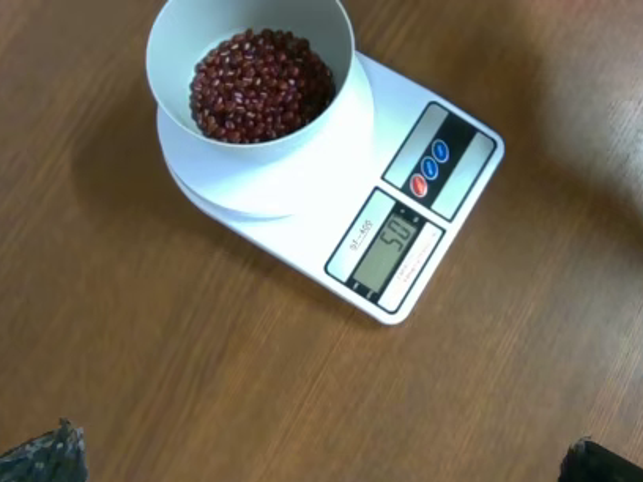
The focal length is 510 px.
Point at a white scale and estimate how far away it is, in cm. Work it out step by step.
Pixel: (355, 207)
Endpoints: (261, 248), (376, 63)
Apparent size = √((376 - 261)² + (248 - 63)²) = 218 px
Real size ≈ 15.2 cm
Distance from the camera = focal length × real size / apparent size = 510 × 15.2 / 218 = 35.6 cm
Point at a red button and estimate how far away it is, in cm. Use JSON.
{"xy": [418, 183], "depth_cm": 34.3}
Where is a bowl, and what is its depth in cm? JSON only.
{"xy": [197, 22], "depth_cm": 32.0}
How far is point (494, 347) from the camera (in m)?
0.340
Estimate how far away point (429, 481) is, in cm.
32.5
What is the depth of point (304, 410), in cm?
33.6
